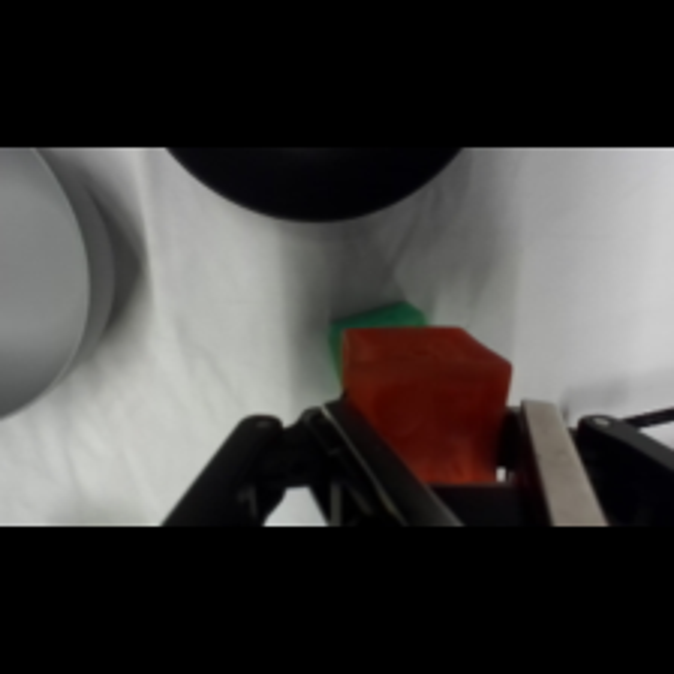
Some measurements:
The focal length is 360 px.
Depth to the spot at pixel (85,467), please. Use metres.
0.26
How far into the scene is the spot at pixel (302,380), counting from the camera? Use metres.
0.25
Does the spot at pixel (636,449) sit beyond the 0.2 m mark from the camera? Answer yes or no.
No
